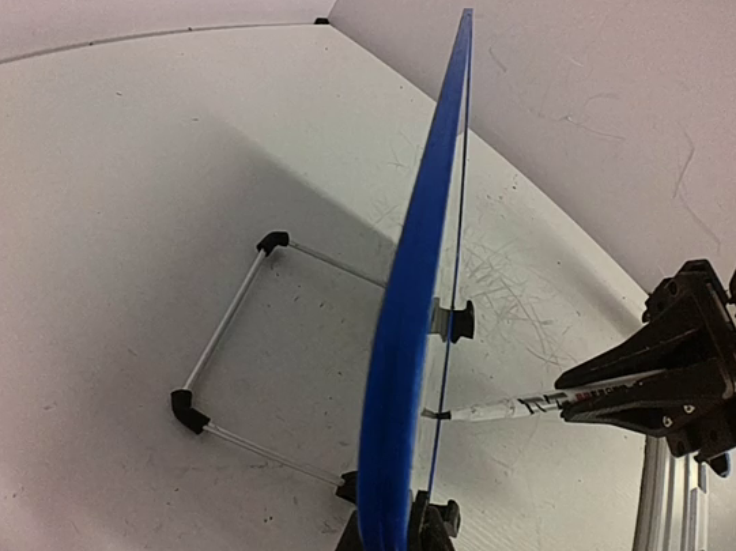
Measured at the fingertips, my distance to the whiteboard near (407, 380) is 5.7 cm.
